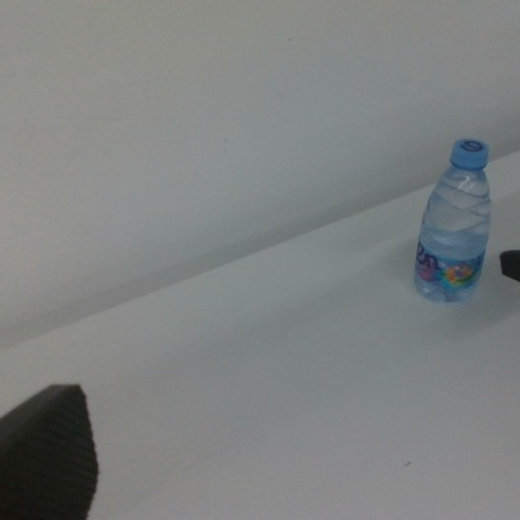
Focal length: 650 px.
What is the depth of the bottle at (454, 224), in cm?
63.0
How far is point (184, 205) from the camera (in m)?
0.709
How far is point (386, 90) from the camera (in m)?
0.777
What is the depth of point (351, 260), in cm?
70.0
